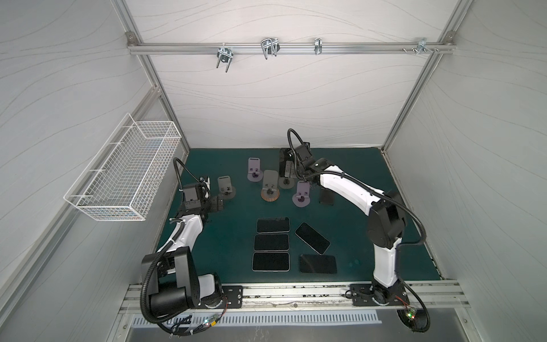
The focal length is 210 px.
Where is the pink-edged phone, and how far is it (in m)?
(280, 242), 0.891 m
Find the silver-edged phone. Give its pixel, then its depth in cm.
(304, 232), 91.0 cm
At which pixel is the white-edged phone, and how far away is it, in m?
(274, 262), 0.833 m
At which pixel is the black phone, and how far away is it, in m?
(309, 264), 1.049 m
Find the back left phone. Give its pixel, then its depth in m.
(284, 225), 0.919 m
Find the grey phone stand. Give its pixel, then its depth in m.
(226, 190), 0.996 m
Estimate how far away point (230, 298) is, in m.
0.746
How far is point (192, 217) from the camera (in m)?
0.608
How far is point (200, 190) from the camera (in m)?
0.723
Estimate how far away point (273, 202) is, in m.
1.010
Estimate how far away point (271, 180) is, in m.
0.980
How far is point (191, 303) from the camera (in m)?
0.420
